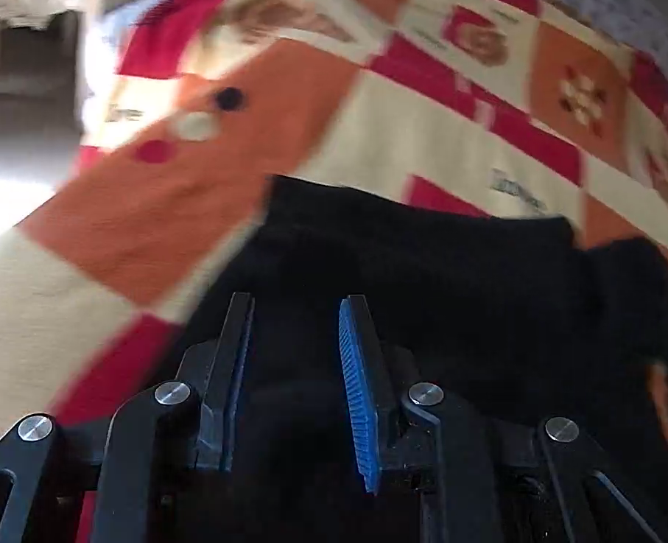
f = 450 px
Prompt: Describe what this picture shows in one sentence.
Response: An open two-jaw gripper is held over a black piece of fabric lying on a patterned cover with orange, red and cream patches.

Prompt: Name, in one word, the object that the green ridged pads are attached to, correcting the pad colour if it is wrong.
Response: Blue

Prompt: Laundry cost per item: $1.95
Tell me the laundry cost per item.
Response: $1.95 per item

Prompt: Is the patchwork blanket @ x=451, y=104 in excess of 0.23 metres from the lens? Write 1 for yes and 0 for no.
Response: 1

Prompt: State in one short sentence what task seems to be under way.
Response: The gripper seems to be handling a black garment or cloth on a bed, perhaps to fold it.

